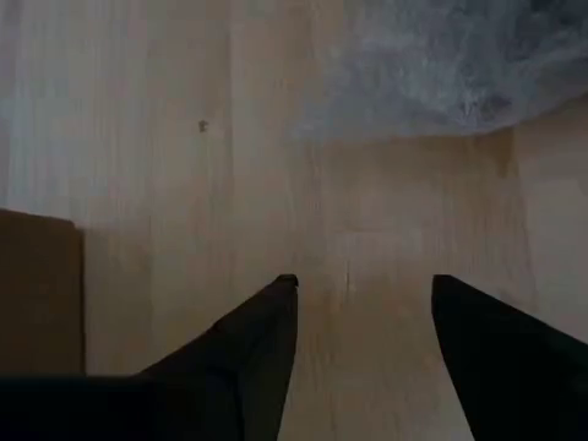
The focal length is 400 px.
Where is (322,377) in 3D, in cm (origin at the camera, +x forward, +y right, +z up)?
(16.9, 1.3, -6.8)

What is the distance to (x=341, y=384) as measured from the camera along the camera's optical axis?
16.7 cm

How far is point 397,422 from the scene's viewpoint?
15.9cm

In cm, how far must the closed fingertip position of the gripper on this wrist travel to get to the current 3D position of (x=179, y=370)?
6.1

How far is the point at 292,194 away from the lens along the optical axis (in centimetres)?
18.6

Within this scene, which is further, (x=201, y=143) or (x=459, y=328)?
(x=201, y=143)

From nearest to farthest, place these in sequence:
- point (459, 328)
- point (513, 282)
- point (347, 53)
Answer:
point (459, 328) → point (513, 282) → point (347, 53)

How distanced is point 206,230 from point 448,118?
0.124m

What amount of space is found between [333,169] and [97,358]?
143mm

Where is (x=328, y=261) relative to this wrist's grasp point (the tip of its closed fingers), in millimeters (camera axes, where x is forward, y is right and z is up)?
(69, -3, 2)

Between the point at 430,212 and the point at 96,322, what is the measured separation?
0.545 feet

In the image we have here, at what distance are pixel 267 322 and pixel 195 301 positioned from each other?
0.121 m

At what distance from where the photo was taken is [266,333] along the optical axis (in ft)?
0.238

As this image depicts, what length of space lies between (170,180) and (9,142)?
0.102 m

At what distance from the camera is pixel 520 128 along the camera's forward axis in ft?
0.547

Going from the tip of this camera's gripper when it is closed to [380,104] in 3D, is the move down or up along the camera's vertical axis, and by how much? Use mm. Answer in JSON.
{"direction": "up", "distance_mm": 75}

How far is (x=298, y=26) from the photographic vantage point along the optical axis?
201 millimetres

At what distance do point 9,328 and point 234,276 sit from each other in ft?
0.284

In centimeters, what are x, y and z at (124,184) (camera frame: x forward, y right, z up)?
(20.8, -8.5, 1.8)

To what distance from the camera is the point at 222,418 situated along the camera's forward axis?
0.053 m

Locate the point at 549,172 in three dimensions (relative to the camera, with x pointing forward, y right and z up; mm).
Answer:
(161, 109, 21)

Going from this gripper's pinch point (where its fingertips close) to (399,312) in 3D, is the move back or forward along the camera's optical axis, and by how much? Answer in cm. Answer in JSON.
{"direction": "forward", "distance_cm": 5.8}

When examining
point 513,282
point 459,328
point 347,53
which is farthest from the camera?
point 347,53

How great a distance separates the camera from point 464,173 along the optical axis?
169mm

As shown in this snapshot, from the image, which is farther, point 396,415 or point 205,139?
point 205,139

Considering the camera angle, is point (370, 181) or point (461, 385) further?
point (370, 181)

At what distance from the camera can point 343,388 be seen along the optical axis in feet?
0.546
